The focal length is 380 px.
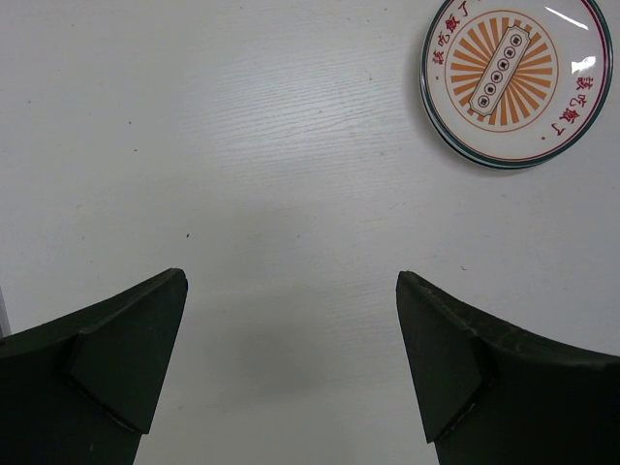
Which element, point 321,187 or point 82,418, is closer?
point 82,418

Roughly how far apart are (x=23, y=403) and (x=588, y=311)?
488 mm

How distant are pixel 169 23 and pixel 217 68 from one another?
6.1cm

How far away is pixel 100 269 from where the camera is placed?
0.38 meters

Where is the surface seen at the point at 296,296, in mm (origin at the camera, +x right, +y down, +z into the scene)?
(-6, 62, 387)

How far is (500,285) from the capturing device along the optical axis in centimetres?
39.4

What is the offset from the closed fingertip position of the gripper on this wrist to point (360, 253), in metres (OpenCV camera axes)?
(0.064, 0.001, 0.235)

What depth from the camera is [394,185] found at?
1.244 feet

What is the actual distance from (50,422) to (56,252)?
1.177ft

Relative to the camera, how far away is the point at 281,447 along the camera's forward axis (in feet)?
1.32

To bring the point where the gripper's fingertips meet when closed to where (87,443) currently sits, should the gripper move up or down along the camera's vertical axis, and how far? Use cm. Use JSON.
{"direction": "down", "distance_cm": 3.1}

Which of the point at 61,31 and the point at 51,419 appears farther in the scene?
the point at 61,31

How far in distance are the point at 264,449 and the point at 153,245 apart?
0.801ft

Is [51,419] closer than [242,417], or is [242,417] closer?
[51,419]

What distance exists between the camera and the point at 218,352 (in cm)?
39.0

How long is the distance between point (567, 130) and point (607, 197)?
0.304ft

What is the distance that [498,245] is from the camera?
0.39 m

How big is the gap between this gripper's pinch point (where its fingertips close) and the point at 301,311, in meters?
0.25

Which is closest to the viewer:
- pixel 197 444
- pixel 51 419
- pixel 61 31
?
pixel 51 419

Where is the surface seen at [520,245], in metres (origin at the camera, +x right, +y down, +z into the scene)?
(0.225, 0.010, 0.390)

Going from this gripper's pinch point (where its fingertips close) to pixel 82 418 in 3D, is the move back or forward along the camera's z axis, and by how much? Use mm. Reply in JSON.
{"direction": "back", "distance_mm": 66}

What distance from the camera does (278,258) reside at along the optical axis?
0.38m

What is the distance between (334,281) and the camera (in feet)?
1.27

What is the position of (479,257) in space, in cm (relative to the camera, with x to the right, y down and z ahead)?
(18.1, 2.2, 39.0)

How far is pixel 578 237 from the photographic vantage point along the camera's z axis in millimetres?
392

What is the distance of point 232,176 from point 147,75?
0.410 ft

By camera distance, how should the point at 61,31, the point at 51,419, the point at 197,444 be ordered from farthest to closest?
1. the point at 197,444
2. the point at 61,31
3. the point at 51,419
